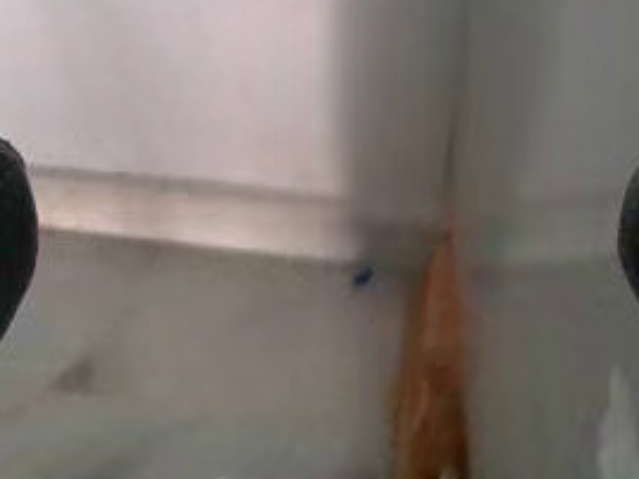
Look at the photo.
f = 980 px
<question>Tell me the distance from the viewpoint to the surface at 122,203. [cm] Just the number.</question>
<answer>92.9</answer>
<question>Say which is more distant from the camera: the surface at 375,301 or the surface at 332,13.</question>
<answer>surface at 375,301</answer>
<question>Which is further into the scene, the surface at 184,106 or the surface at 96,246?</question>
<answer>surface at 96,246</answer>
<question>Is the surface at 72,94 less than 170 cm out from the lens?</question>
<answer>yes</answer>
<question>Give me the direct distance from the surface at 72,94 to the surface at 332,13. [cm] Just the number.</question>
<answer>25.2</answer>
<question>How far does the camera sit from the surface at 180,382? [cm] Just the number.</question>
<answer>88.1</answer>
